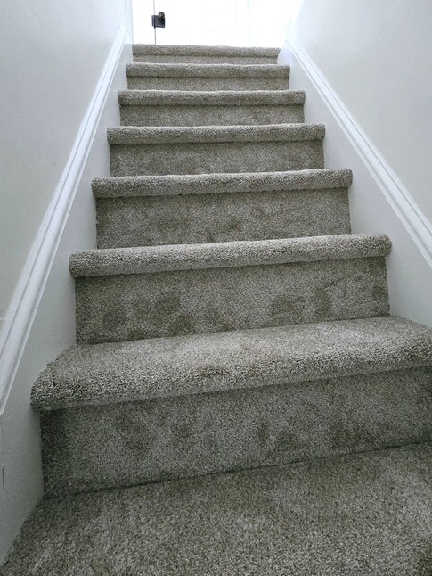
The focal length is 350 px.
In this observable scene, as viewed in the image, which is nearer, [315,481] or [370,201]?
[315,481]

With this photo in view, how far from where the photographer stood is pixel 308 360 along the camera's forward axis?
0.69m

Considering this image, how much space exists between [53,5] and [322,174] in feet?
2.91

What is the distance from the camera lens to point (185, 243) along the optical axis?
1.08 metres

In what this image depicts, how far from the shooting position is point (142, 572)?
20.7 inches

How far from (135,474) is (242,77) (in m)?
1.77

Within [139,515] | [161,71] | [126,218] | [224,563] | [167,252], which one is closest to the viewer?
[224,563]

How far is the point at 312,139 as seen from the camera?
1315mm

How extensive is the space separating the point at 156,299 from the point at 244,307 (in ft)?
0.74

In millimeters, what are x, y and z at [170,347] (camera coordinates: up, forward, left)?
(-126, 800, 98)

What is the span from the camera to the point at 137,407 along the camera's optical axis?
701mm

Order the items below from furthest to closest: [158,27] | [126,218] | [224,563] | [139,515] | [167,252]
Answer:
[158,27]
[126,218]
[167,252]
[139,515]
[224,563]

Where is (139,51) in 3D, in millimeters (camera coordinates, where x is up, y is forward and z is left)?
(1366, 1891, 441)

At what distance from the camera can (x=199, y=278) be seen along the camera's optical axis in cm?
90

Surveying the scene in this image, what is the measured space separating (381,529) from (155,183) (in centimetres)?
96

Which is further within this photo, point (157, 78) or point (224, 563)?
point (157, 78)

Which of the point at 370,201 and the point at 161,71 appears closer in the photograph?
the point at 370,201

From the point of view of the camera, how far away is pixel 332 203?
3.74ft

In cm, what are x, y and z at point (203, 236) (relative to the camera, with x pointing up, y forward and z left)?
(17, 109, 4)

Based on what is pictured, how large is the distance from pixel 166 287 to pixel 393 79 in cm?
84

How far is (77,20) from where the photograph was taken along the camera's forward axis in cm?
103

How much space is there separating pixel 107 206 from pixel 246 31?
11.8 feet

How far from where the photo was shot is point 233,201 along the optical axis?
3.63ft
